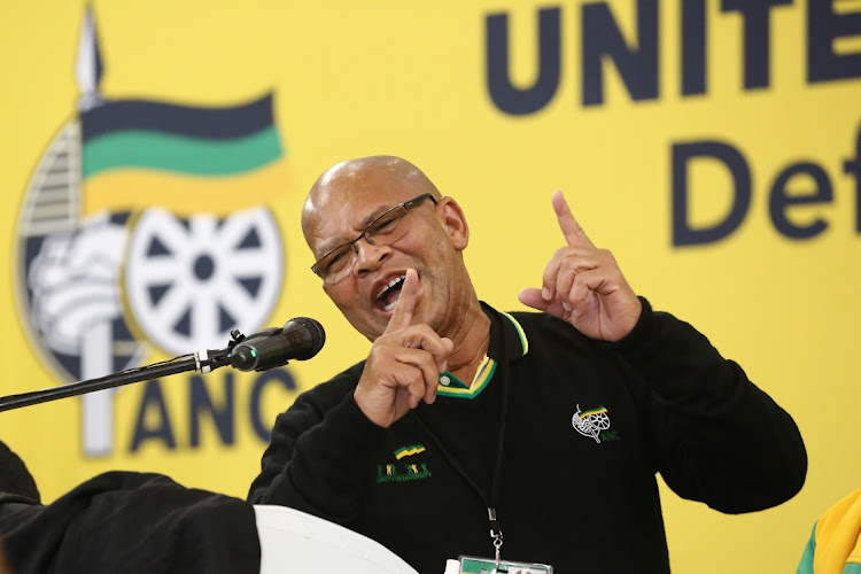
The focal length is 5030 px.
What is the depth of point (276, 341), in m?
4.740
